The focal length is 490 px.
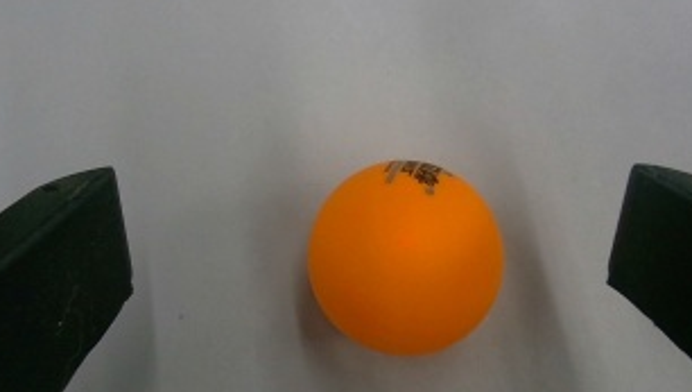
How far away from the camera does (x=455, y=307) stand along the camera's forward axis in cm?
9.4

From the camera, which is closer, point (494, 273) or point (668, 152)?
point (494, 273)

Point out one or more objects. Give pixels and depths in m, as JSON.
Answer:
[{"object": "orange ball", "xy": [405, 257], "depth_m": 0.091}]

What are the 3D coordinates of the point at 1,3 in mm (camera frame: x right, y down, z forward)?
(-106, -59, 147)

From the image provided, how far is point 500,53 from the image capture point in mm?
137

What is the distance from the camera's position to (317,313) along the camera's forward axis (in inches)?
4.81

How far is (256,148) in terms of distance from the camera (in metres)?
0.133

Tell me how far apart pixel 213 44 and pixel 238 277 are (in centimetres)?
6.7

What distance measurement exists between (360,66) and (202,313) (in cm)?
7.8

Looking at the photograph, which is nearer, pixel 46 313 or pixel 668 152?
pixel 46 313

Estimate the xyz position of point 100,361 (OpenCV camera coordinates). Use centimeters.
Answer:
(-6.1, 4.1, 12.1)

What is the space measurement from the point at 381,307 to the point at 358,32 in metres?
0.082

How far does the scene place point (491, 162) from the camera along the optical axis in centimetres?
13.0

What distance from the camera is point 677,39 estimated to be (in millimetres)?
136

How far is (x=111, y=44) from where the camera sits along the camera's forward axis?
14.2 cm

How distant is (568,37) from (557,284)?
0.224 ft

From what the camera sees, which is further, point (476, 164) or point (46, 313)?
point (476, 164)

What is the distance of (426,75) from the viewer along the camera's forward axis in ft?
0.447
